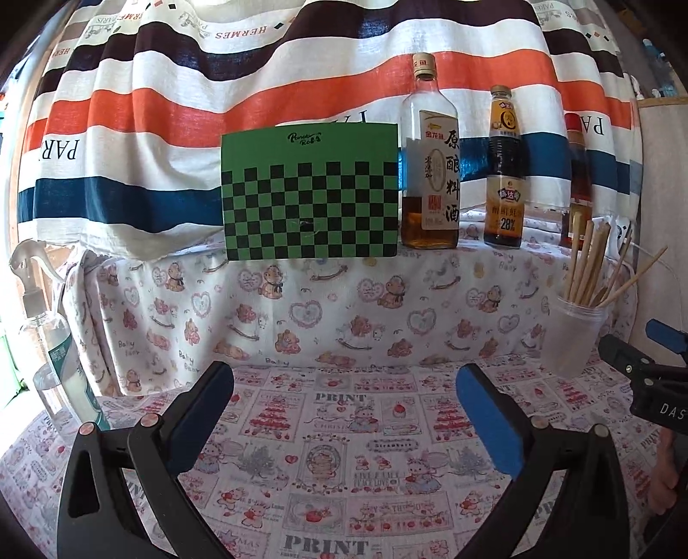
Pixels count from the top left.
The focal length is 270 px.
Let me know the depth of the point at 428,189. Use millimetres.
265 millimetres or so.

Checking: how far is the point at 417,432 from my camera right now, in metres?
Looks like 0.210 metres.

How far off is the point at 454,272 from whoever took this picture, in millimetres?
It's about 283 millimetres away.

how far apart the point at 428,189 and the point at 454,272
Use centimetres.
Close to 9.8 centimetres.

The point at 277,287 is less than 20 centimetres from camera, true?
no

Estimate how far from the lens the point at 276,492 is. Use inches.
Somewhere near 5.8 inches.

